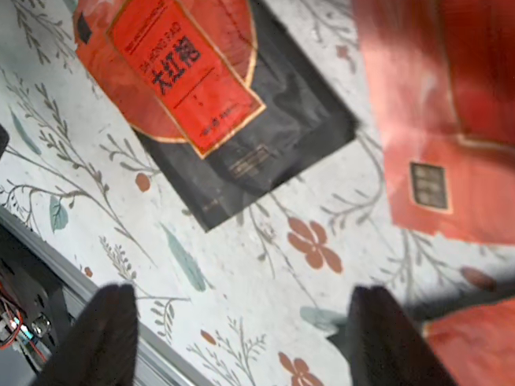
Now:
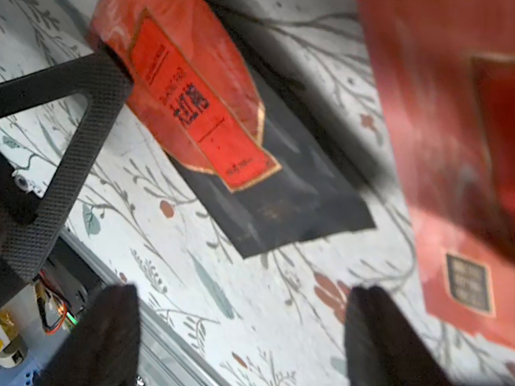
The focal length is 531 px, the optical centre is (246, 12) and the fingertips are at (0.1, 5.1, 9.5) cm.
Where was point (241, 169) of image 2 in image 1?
[221, 122]
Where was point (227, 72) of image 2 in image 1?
[225, 17]
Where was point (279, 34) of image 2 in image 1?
out of view
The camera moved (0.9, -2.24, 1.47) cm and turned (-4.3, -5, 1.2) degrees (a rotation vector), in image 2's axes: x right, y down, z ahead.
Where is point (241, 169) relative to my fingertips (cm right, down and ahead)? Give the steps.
Same point in image 1: (221, 122)
Lens distortion: small
Without the rotation = (221, 122) rotated by (4.3, 5, -1.2) degrees = (269, 81)
Disparity in y = 81 - 169 = -88 px
Pixels from centre = 81 - 12 = 69 px
Depth = (focal length * move down - pixels from centre * move ahead) / disparity = (531 * (-2.24) - 69 * 1.47) / (-88) = (-1189.44 - 101.43) / (-88) = -1290.87 / (-88) = 14.7 cm
Right of the camera ≈ -0.2 cm
Down from the camera ≈ 4.1 cm
From the fingertips = (right, down, depth) - fingertips = (-0.2, 4.1, 14.7) - (0.1, 5.1, 9.5) = (-0.3, -1.0, 5.2) cm
Would the fingertips close on that exact spot? no
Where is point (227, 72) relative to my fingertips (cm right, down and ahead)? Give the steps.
Same point in image 1: (225, 17)
Lens distortion: small
Without the rotation = (225, 17) rotated by (4.3, 5, -1.2) degrees = (271, -23)
Disparity in y = -23 - 72 = -95 px
Pixels from centre = -23 - 12 = -35 px
Depth = (focal length * move down - pixels from centre * move ahead) / disparity = (531 * (-2.24) - (-35) * 1.47) / (-95) = (-1189.44 - (-51.45)) / (-95) = -1137.99 / (-95) = 12.0 cm
Right of the camera = (x - centre x) * depth / focal length = (227 - 246) * 12.0 / 531 = -0.4 cm
Down from the camera = (y - centre y) * depth / focal length = (72 - 12) * 12.0 / 531 = 1.4 cm
From the fingertips = (right, down, depth) - fingertips = (-0.4, 1.4, 12.0) - (0.1, 5.1, 9.5) = (-0.5, -3.7, 2.5) cm
Would the fingertips close on that exact spot? no
